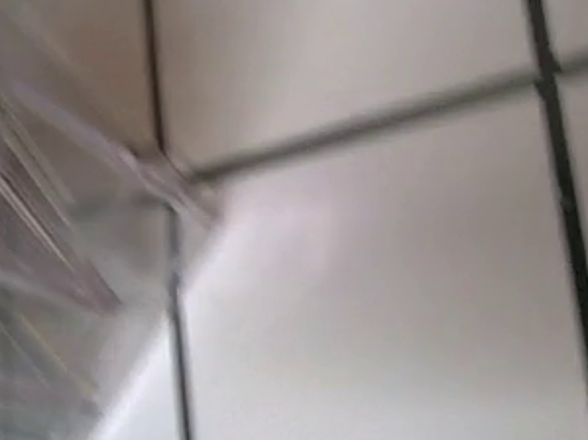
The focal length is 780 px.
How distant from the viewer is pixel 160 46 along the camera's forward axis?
203mm

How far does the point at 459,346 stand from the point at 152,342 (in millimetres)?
84

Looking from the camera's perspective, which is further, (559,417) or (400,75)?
(400,75)

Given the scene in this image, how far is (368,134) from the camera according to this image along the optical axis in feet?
0.534

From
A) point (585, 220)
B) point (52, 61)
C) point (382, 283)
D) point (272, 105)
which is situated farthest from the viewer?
point (52, 61)

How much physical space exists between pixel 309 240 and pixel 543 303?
5.4 centimetres

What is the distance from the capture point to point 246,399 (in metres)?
0.178

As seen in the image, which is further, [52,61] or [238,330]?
[52,61]

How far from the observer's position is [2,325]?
0.545 ft

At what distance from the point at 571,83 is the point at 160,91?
10.6 centimetres

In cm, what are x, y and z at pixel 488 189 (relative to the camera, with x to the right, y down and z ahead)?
(3.7, -0.6, 14.6)

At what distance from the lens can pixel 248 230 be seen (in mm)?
181

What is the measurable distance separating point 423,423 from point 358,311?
26 millimetres

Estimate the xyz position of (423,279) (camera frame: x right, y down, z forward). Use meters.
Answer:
(0.026, 0.012, 0.153)

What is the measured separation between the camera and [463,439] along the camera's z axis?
0.145 m

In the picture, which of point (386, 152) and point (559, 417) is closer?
point (559, 417)

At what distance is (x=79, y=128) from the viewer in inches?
6.15

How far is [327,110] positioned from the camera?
0.556ft

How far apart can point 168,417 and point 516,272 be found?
96 millimetres

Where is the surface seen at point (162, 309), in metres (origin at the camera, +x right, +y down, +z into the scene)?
(-0.032, 0.022, 0.196)

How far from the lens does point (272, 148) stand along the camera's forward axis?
0.178 metres

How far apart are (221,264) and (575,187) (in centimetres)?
8.5

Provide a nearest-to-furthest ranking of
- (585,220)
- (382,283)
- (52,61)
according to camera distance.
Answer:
1. (585,220)
2. (382,283)
3. (52,61)
